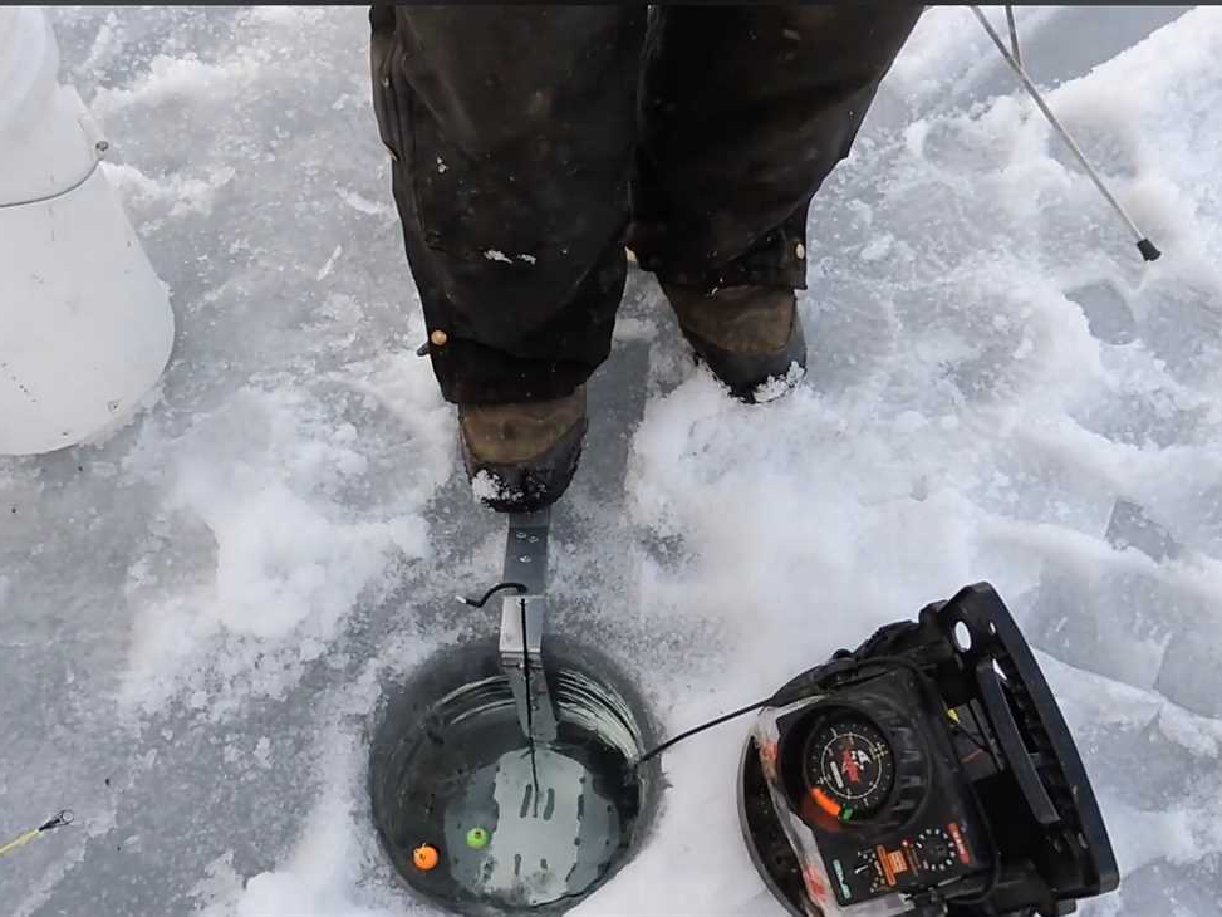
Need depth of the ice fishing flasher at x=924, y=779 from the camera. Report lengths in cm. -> 93.9cm
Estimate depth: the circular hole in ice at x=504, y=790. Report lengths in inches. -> 48.8in
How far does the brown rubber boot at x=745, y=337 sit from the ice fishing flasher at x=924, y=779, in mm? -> 459mm
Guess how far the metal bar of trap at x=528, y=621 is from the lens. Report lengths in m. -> 1.154m
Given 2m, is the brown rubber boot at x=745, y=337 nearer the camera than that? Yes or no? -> yes
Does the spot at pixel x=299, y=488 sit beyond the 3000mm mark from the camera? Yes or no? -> no
